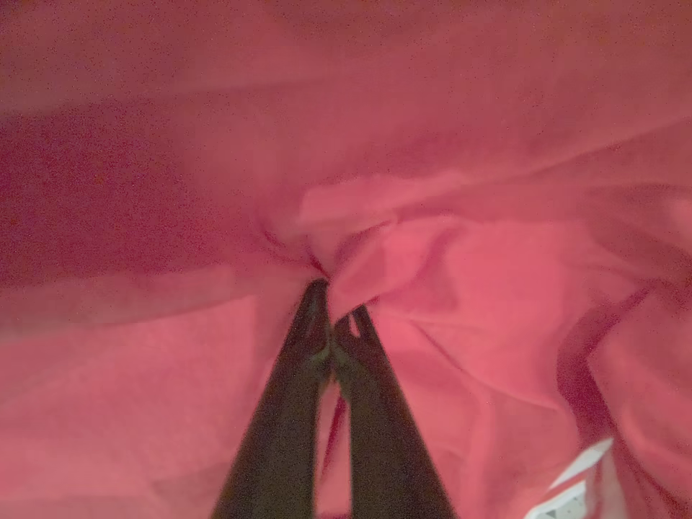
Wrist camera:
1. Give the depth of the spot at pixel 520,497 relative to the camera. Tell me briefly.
About 14.8 cm from the camera.
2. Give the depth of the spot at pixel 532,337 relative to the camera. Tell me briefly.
About 12.7 cm from the camera.
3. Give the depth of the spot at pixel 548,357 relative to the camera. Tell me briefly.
About 13.2 cm from the camera.
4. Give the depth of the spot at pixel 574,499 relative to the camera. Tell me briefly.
About 15.4 cm from the camera.
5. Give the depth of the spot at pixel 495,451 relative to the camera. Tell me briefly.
About 14.0 cm from the camera.
